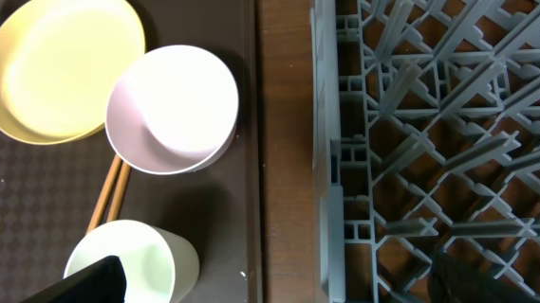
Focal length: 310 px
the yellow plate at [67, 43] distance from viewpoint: 34.2 cm
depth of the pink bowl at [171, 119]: 30.2 cm
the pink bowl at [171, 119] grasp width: 11.4 cm
